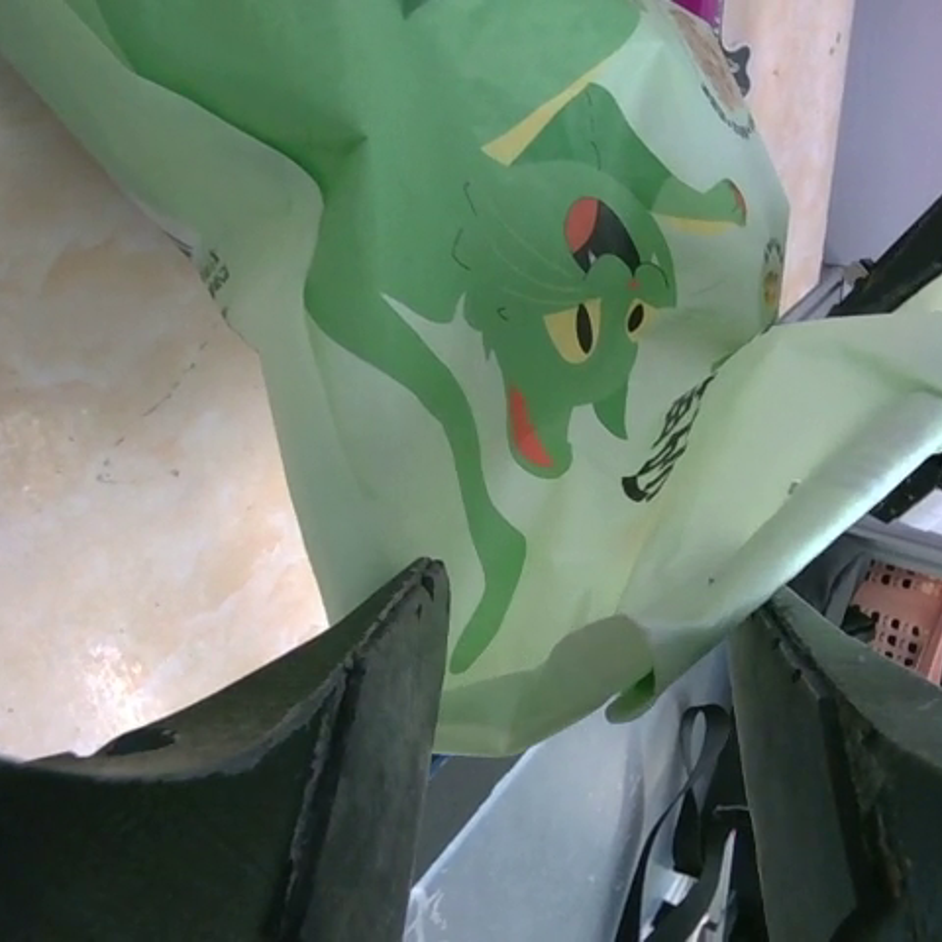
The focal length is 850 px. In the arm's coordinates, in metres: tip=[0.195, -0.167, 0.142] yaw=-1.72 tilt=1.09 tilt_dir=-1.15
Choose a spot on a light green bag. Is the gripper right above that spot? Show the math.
Light green bag: at (460, 187)
Where the gripper would land: (469, 546)
Error right in the picture ≈ 0.022 m
Error up in the picture ≈ 0.064 m
Picture right, in the arm's axes = (cos(yaw), sin(yaw)) = (cos(-1.72), sin(-1.72)) = (-0.149, -0.989)
Picture up, in the arm's axes = (-sin(yaw), cos(yaw)) = (0.989, -0.149)
Move = error right * picture right + error up * picture up = 0.022 * (-0.149, -0.989) + 0.064 * (0.989, -0.149) = (0.060, -0.031) m
Goal = tip + move = (0.195, -0.167) + (0.060, -0.031) = (0.255, -0.198) m
Length of the move = sqrt(0.060^2 + (-0.031)^2) = 0.068 m
Lined up (within 0.02 m)? 0.068 >= 0.02, so no
